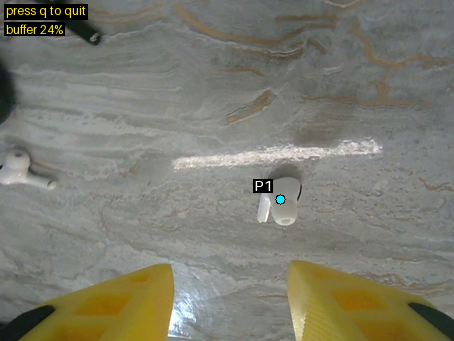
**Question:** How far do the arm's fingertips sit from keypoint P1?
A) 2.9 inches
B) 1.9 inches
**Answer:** B

